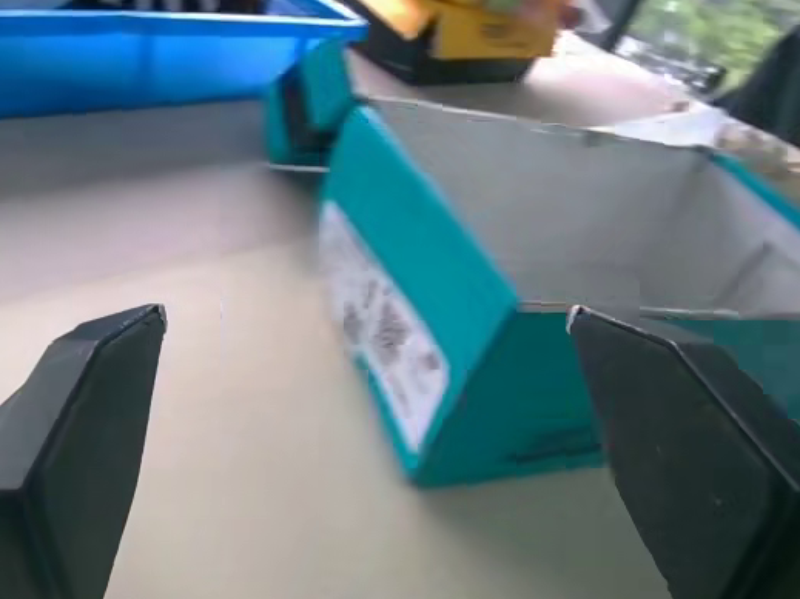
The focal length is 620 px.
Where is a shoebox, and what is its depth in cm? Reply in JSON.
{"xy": [427, 40], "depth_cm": 51.8}
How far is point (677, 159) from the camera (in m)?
0.32
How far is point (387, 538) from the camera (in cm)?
19.4
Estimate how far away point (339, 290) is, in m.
0.27
